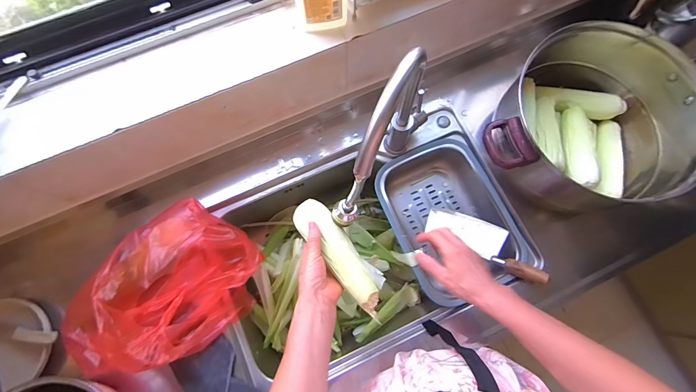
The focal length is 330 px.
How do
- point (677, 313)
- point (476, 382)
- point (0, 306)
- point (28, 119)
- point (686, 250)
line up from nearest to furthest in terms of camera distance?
point (476, 382), point (28, 119), point (0, 306), point (686, 250), point (677, 313)

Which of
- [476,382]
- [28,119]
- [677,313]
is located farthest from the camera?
[677,313]

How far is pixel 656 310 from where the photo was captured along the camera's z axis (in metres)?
1.221

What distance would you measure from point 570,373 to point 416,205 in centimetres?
46.9

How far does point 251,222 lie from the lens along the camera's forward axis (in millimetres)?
866

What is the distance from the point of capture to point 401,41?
882mm

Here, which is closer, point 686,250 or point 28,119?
point 28,119

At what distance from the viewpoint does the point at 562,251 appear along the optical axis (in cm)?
146.3

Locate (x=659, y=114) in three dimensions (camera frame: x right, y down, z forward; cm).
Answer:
(65.7, -17.3, 70.6)

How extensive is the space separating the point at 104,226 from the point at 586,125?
122.4 cm

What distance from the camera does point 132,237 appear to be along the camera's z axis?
0.642 meters

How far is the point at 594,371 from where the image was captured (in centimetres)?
40.2

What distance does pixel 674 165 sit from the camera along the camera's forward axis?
0.675m

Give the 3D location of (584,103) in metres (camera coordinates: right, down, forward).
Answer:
(0.511, -0.199, 0.721)

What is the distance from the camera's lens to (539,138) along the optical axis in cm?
66.5

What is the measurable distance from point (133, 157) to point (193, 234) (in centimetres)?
21.4

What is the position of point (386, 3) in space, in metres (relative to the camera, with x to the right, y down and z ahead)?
(0.071, -0.349, 0.608)

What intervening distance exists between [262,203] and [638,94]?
2.923ft

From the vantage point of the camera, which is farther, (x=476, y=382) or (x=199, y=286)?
(x=199, y=286)

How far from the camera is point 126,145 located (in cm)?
65.6

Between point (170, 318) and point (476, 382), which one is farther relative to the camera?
point (170, 318)

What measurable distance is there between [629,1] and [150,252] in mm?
1191

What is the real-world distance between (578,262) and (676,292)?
33.4cm
